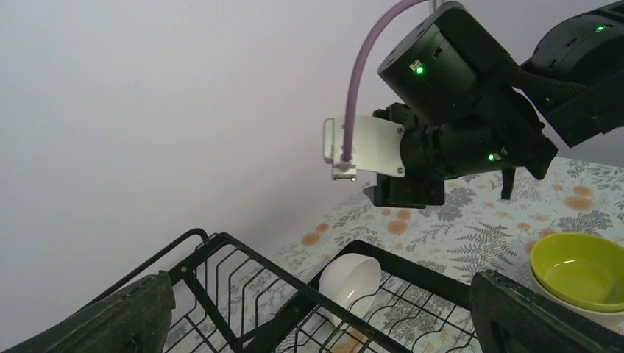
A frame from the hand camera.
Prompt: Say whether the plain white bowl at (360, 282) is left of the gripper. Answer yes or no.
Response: no

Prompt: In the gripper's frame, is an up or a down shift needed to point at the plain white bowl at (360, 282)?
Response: down

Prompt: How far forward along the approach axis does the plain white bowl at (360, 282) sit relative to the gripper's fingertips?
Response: 0.318 m

